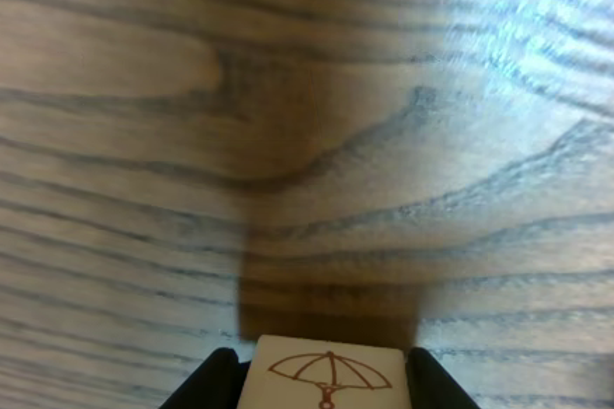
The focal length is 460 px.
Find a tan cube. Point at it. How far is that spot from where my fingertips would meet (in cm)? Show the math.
Where the fingertips would meet: pixel (305, 373), depth: about 9.5 cm
Tan cube: pixel (325, 402), depth: about 7.8 cm
Ahead = object depth - fingertip depth = 7.8 - 9.5 = -1.7 cm
Right of the fingertips: about 0.4 cm
Down from the fingertips: about -0.1 cm
Distance = sqrt(ahead^2 + right^2 + down^2) = sqrt((-1.7)^2 + 0.4^2 + (-0.1)^2) = 1.7 cm
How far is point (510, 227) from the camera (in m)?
0.088
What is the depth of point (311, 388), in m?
0.081
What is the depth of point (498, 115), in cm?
8.1
